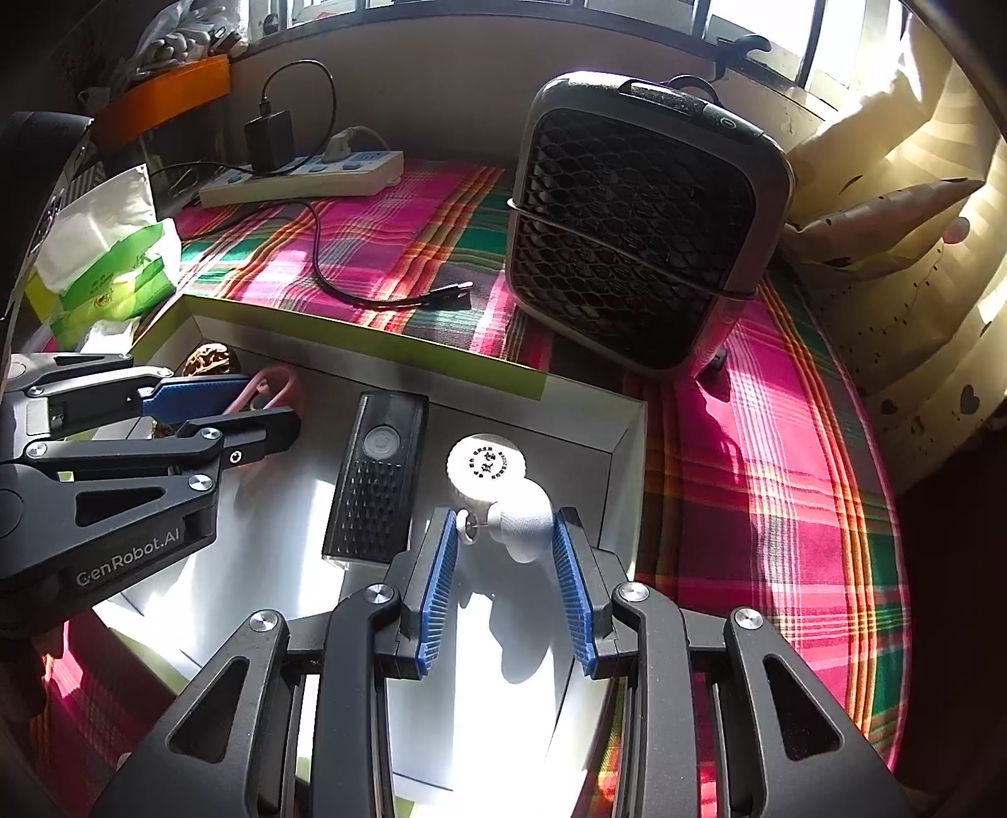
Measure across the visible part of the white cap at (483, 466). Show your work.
Actual size ~ 2.6 cm
Edge pixels: (457, 492), (510, 442)
Size in the image = sqrt((510 - 457)**2 + (492 - 442)**2) = 73 px
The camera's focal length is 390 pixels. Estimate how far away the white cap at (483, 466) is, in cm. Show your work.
Distance = focal length * actual size / size in the image = 390 * 2.6 / 73 = 13.9 cm
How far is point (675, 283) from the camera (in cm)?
13.5
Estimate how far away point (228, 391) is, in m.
0.14
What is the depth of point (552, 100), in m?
0.11
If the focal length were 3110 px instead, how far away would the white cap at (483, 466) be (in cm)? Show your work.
Distance = focal length * actual size / size in the image = 3110 * 2.6 / 73 = 110.8 cm
